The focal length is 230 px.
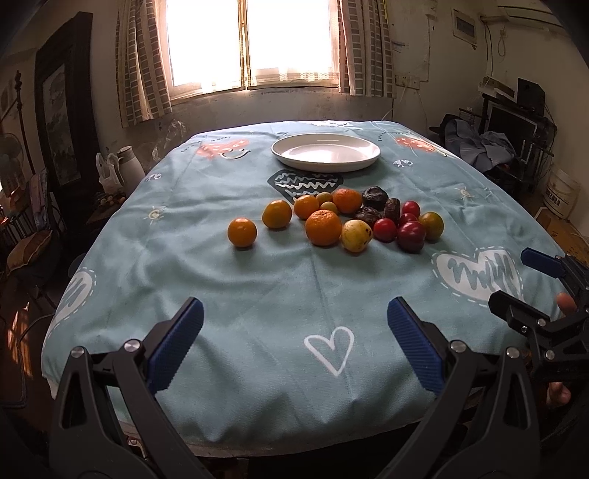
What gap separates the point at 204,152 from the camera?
1.832 ft

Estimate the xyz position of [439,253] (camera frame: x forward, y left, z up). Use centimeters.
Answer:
(25.1, -18.9, -2.6)

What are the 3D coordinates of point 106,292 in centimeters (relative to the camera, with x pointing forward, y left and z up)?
(20.9, 24.2, -7.5)

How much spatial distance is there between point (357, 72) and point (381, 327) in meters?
1.192

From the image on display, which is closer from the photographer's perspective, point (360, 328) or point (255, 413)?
point (255, 413)

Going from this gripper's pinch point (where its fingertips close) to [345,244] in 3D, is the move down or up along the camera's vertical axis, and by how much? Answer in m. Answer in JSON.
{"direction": "up", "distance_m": 0.022}

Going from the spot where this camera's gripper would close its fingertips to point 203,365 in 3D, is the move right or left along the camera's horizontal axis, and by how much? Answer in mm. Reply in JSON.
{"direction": "left", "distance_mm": 75}

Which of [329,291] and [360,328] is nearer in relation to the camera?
[360,328]

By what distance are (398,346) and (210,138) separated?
770 mm

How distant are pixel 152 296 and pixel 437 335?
0.269 metres

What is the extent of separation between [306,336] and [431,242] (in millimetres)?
219

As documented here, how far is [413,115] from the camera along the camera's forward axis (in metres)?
1.221

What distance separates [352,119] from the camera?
49.86 inches

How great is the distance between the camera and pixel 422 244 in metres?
0.250

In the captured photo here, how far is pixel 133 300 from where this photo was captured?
208 mm

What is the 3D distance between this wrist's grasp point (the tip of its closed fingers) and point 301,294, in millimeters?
100

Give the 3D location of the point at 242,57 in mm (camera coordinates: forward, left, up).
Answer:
(950, 291, 978)

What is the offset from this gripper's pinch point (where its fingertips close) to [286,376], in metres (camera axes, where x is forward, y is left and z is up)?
(0.015, 0.006, -0.072)

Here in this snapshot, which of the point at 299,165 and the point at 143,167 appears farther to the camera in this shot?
the point at 143,167

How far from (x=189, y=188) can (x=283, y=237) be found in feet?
0.787

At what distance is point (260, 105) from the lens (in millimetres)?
1166

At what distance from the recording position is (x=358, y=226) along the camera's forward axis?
25.9 cm

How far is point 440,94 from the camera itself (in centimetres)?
111.7

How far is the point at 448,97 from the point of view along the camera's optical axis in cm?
111.5

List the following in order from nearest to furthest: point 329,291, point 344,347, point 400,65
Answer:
point 344,347 → point 329,291 → point 400,65

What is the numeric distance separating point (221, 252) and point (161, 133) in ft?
4.335

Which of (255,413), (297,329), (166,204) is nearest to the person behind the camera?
(255,413)
